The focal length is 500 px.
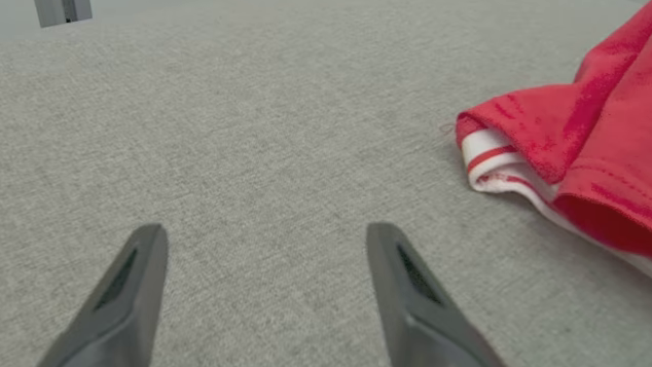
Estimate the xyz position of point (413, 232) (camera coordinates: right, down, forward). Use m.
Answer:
(0.031, 0.018, 0.181)

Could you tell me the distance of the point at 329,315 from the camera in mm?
149

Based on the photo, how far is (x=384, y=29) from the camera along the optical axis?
1.088ft

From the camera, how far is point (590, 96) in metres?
0.207

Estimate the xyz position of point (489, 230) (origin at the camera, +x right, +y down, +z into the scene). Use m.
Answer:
(0.059, 0.017, 0.189)

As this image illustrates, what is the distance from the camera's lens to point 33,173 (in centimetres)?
17.9

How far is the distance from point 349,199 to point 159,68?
13.4 cm

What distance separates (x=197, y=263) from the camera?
156mm

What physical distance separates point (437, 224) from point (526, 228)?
0.034 m

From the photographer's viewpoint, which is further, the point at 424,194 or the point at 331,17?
the point at 331,17

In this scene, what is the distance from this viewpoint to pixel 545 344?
0.156 m

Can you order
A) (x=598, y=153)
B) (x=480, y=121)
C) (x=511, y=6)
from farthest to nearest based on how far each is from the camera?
(x=511, y=6) > (x=480, y=121) > (x=598, y=153)

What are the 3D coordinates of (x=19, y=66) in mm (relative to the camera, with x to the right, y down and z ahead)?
(-159, -61, 250)

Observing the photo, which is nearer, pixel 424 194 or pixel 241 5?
pixel 424 194

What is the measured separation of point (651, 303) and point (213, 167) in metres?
0.161

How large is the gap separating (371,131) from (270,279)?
0.318 feet

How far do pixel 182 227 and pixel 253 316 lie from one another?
4.3 cm

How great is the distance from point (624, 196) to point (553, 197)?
0.080 ft

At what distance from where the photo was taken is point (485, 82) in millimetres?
282

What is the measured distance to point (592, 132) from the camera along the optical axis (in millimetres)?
193

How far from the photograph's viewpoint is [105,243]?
0.158 m

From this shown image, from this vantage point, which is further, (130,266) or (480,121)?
(480,121)

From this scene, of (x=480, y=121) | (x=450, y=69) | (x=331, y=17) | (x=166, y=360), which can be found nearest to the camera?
(x=166, y=360)
